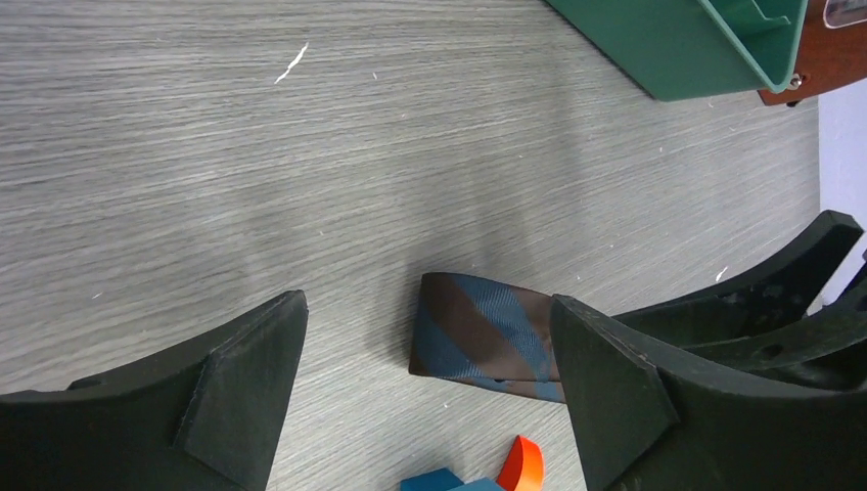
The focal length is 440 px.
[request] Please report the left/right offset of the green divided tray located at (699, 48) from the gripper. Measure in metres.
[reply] right by 0.174 metres
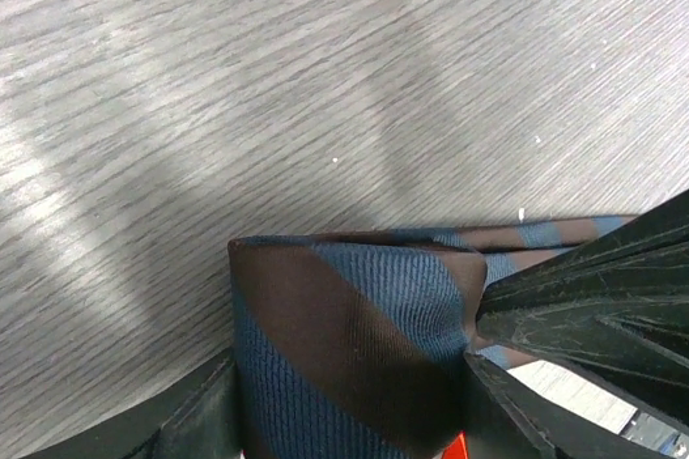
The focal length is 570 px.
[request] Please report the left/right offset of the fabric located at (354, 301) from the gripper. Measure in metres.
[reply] right by 0.002 metres
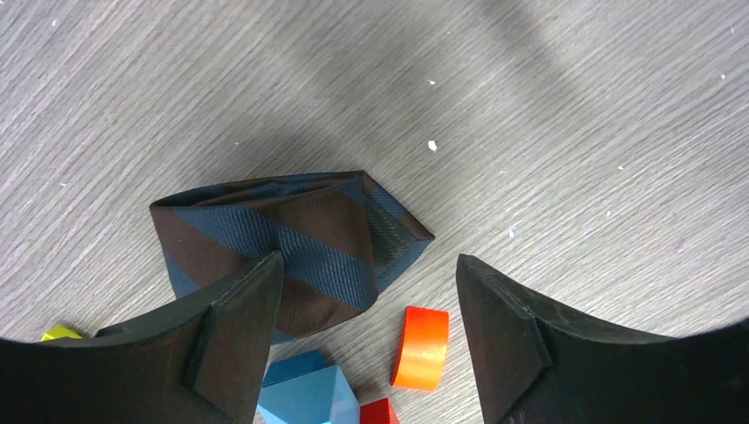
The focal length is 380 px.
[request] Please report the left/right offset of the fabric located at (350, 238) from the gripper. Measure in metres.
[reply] left by 0.007 metres
